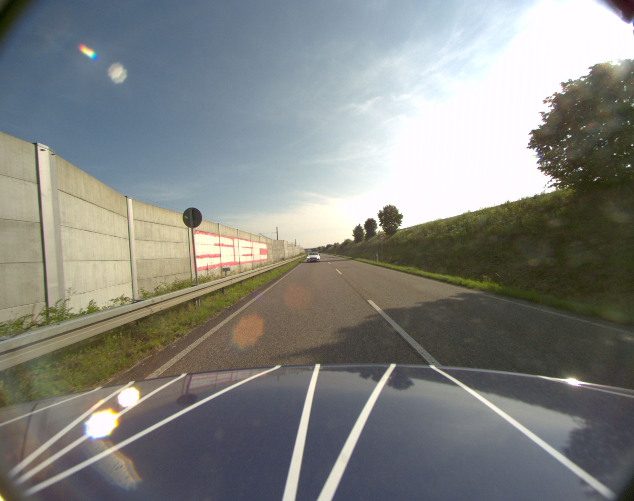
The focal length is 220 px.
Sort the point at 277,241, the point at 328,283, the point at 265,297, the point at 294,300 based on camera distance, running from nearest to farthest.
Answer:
the point at 294,300 → the point at 265,297 → the point at 328,283 → the point at 277,241

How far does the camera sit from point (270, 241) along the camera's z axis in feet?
142

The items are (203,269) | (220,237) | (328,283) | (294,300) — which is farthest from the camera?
(220,237)

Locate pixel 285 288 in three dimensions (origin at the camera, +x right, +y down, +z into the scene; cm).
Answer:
(-151, 164, 1025)

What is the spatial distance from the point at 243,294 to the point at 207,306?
2.21m

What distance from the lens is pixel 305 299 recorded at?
782 centimetres

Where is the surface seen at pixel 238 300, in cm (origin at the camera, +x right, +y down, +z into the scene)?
(-272, 162, 756)

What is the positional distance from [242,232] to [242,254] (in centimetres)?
281

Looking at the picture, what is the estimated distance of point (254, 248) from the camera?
3151cm

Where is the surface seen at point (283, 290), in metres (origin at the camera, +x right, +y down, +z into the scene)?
(-1.54, 1.66, 9.98)

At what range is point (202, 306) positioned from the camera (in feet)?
20.3

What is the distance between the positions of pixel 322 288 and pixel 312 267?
12.8 meters

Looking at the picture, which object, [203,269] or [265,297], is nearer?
[265,297]

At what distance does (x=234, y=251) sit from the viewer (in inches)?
948

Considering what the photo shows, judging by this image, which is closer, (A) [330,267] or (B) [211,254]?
(B) [211,254]

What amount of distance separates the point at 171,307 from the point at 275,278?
8.67 m

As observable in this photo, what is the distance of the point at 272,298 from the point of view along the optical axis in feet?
26.8

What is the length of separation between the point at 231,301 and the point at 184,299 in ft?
6.87

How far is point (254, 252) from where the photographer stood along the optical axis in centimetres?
3184

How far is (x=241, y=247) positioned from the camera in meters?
26.4

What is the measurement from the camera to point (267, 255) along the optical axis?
1573 inches

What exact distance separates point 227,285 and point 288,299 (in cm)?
228

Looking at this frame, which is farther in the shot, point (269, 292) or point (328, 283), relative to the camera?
point (328, 283)
